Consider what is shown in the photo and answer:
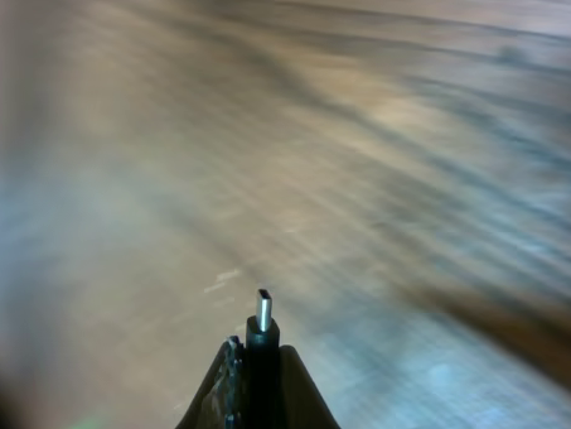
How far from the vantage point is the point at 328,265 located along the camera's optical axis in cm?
12.7

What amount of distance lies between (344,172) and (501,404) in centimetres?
7.1

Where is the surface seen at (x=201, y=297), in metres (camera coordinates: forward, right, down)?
(0.166, -0.035, 0.034)

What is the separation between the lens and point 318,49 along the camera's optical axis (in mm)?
120

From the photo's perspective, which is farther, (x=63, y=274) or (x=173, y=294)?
(x=63, y=274)

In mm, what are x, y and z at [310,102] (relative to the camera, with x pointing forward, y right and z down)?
(124, 8, -34)

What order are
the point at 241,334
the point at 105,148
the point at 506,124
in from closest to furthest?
the point at 506,124 → the point at 241,334 → the point at 105,148

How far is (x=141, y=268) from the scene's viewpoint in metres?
0.192

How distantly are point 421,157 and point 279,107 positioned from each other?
0.049 metres

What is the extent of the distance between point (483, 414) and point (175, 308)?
0.124 m

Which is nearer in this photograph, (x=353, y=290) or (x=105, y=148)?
(x=353, y=290)

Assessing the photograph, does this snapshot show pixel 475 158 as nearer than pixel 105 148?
Yes

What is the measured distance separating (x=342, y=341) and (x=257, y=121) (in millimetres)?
76

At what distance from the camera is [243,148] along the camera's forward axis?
143 millimetres

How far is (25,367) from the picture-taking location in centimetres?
31.4

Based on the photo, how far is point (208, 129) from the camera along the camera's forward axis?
0.152 meters

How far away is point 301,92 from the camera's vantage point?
0.126m

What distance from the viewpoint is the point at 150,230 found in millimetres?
183

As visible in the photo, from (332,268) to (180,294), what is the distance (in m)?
0.079

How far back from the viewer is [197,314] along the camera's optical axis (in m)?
0.169

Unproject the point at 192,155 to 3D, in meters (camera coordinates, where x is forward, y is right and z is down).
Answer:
(0.160, -0.037, -0.023)

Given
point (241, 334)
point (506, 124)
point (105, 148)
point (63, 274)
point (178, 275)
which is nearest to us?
point (506, 124)

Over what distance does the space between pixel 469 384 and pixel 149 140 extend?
14.8 centimetres
